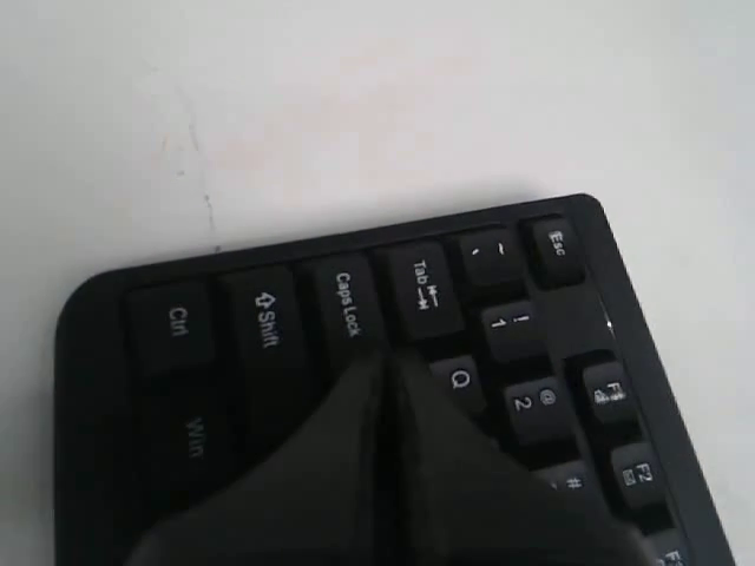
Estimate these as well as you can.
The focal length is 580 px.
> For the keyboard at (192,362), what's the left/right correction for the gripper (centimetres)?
Probably 4.1 cm to the left.
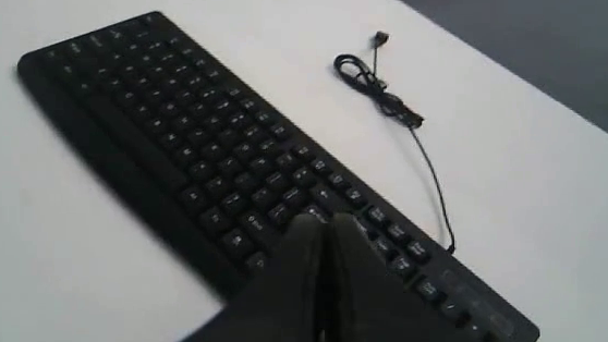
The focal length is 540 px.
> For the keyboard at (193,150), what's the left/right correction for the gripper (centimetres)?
Probably 9.2 cm to the left.
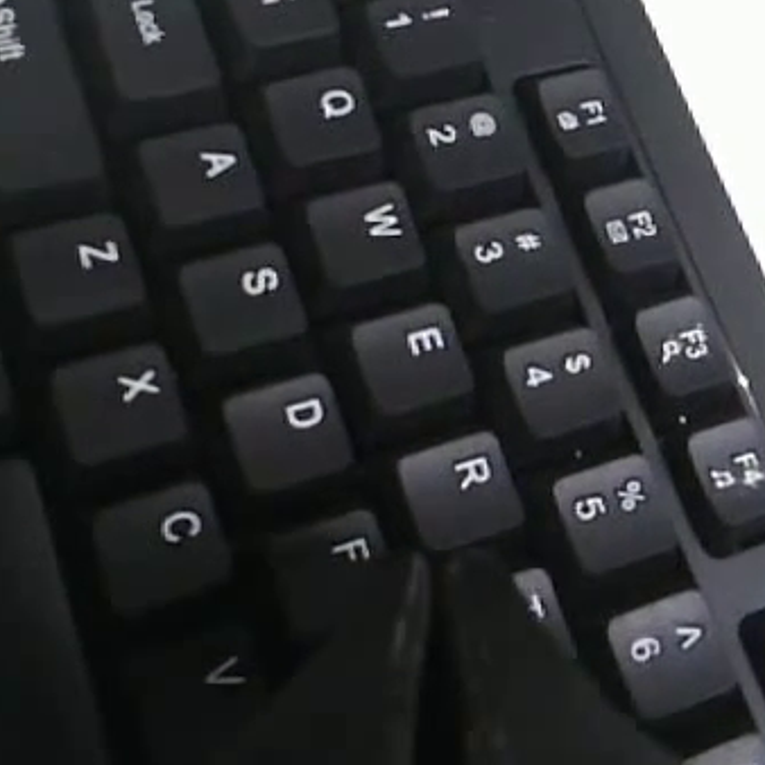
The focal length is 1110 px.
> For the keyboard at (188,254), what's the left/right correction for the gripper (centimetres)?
Probably 3.1 cm to the left.
